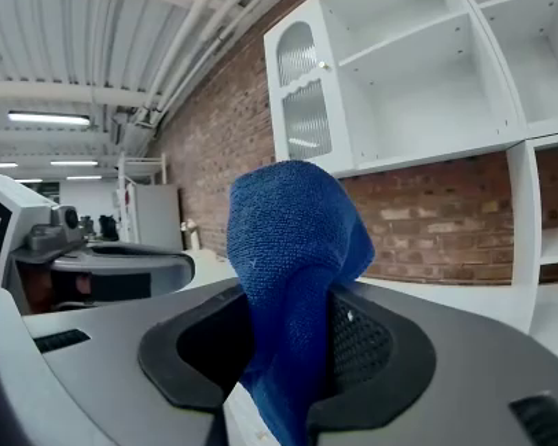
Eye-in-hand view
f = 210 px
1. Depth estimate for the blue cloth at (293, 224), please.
95 millimeters
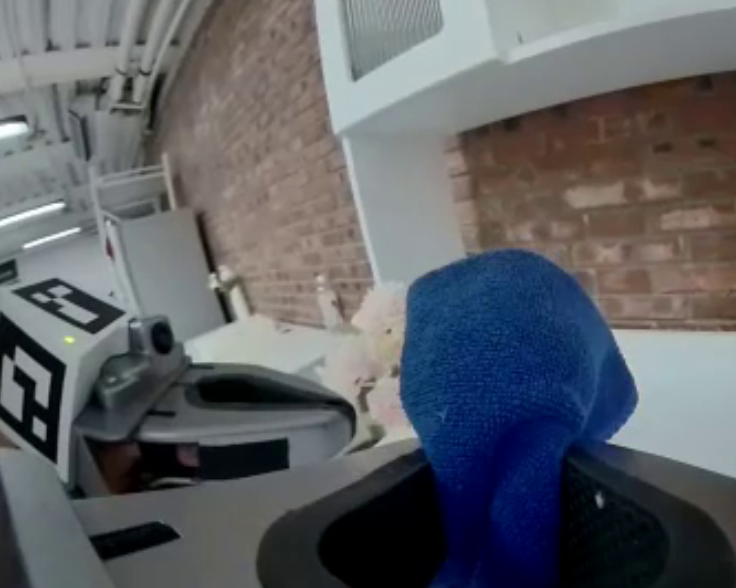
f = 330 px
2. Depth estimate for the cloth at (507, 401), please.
78 millimeters
